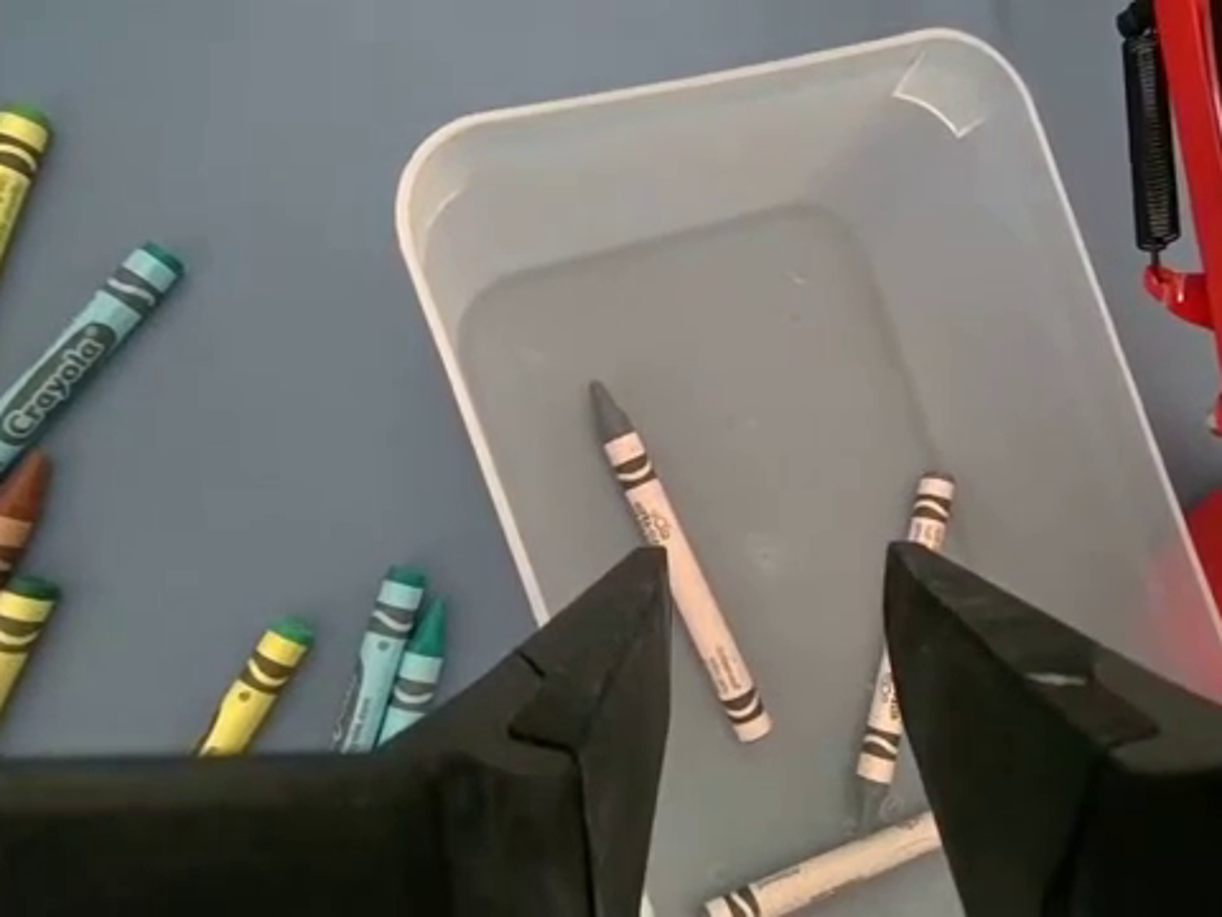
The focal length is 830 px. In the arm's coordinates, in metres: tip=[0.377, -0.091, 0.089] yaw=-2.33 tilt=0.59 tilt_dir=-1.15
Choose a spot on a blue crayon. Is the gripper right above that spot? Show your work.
Blue crayon: pixel (3, 434)
Spot straight below the gripper: (644, 599)
Offset right in the picture ≈ -0.132 m
Offset up in the picture ≈ 0.030 m
Picture right, in the arm's axes = (cos(yaw), sin(yaw)) = (cos(-2.33), sin(-2.33)) = (-0.688, -0.725)
Picture up, in the arm's axes = (-sin(yaw), cos(yaw)) = (0.725, -0.688)
Move = offset right × picture right + offset up × picture up = -0.132 × (-0.688, -0.725) + 0.030 × (0.725, -0.688) = (0.113, 0.075) m
Goal = tip + move = (0.377, -0.091) + (0.113, 0.075) = (0.490, -0.016) m
Length of the move = √(0.113² + 0.075²) = 0.136 m
Lined up (within 0.02 m)? 0.136 ≥ 0.02, so no
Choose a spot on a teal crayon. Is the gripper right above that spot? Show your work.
Teal crayon: pixel (423, 650)
Spot straight below the gripper: (644, 599)
Offset right in the picture ≈ -0.049 m
Offset up in the picture ≈ -0.012 m
Picture right, in the arm's axes = (cos(yaw), sin(yaw)) = (cos(-2.33), sin(-2.33)) = (-0.688, -0.725)
Picture up, in the arm's axes = (-sin(yaw), cos(yaw)) = (0.725, -0.688)
Move = offset right × picture right + offset up × picture up = -0.049 × (-0.688, -0.725) + (-0.012) × (0.725, -0.688) = (0.025, 0.044) m
Goal = tip + move = (0.377, -0.091) + (0.025, 0.044) = (0.402, -0.047) m
Length of the move = √(0.025² + 0.044²) = 0.051 m
Lined up (within 0.02 m)? 0.051 ≥ 0.02, so no
